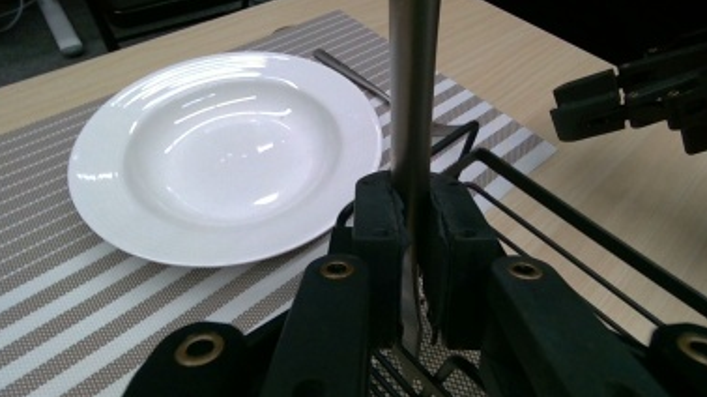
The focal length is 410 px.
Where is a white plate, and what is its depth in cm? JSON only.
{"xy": [227, 150], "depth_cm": 31.7}
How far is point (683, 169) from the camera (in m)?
0.346
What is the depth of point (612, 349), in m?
0.053
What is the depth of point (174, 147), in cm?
31.2
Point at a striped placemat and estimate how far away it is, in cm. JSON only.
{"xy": [81, 304], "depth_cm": 23.9}
